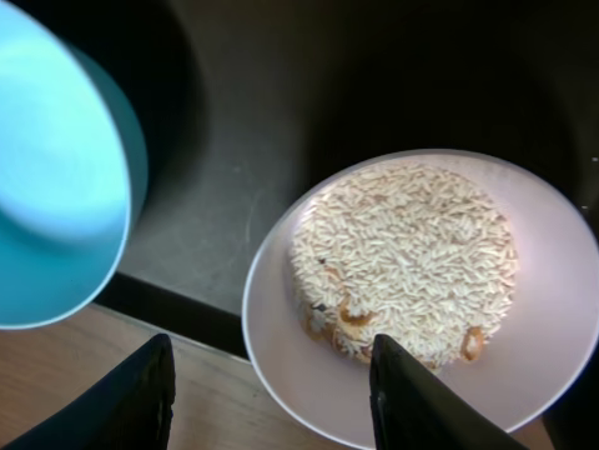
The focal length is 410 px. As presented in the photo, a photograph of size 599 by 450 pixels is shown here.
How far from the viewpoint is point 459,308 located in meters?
0.172

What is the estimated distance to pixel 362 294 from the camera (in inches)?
7.00

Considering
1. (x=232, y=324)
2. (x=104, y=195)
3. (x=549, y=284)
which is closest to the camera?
(x=549, y=284)

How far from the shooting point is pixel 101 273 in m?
0.153

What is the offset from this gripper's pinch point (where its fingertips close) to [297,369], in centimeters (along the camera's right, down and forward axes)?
(0.7, 2.8, 8.0)

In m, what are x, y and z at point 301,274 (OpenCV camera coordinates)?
(0.000, 0.022, 0.182)

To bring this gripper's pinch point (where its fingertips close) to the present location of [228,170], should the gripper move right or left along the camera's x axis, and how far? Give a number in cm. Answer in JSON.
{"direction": "left", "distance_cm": 2.3}

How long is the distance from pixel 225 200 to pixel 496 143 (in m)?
0.115

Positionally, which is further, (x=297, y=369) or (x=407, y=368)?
(x=297, y=369)

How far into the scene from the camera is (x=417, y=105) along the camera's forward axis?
165 mm

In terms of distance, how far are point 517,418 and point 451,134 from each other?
112mm

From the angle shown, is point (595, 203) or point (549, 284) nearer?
point (549, 284)

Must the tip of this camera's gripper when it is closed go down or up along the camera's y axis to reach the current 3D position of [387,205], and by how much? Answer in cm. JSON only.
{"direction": "up", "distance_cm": 4.2}

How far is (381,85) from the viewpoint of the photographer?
0.163 meters

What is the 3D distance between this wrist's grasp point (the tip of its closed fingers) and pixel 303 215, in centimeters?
7.9

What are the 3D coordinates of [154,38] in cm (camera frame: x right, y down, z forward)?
(-5.9, -7.5, 15.8)

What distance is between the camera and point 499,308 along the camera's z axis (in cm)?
17.1

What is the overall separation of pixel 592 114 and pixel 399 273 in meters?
0.096

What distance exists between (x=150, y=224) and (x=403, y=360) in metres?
0.139

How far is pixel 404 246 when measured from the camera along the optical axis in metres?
0.169

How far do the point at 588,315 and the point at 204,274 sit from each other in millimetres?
152

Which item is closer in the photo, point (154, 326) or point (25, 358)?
point (154, 326)

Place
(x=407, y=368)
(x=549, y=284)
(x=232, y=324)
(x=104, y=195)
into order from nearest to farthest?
(x=407, y=368) → (x=549, y=284) → (x=104, y=195) → (x=232, y=324)

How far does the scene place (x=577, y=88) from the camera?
16.3cm

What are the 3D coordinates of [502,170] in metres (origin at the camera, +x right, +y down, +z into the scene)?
(0.065, -0.017, 0.135)

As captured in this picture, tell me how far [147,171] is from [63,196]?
0.045 meters

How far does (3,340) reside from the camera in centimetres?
21.1
